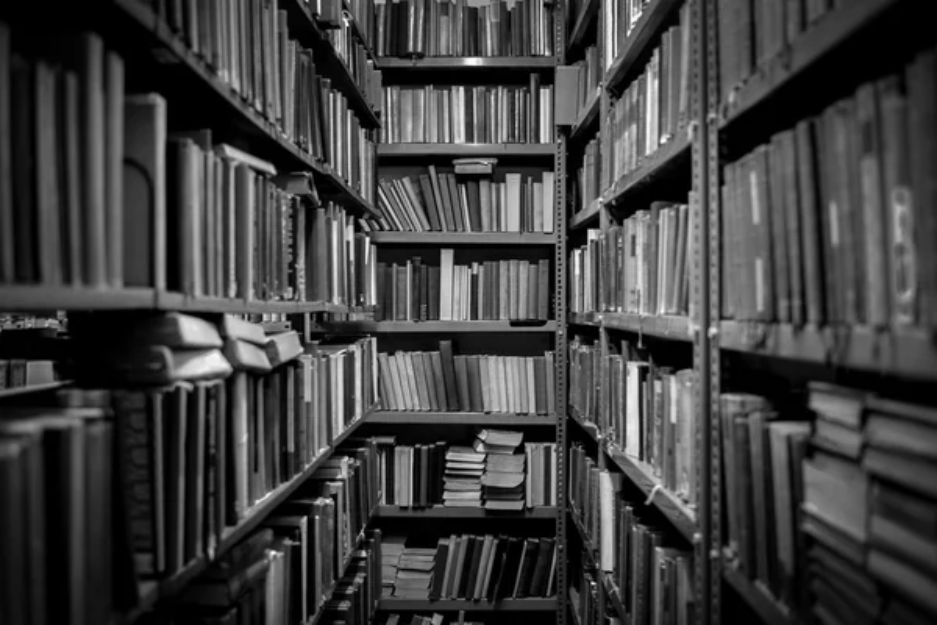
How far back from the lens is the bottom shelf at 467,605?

422.1 cm

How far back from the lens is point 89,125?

217.7 cm

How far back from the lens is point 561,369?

428.7 cm

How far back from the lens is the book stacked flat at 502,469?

427.4 cm

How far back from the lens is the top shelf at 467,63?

434.8 cm

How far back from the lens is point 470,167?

437.1 cm

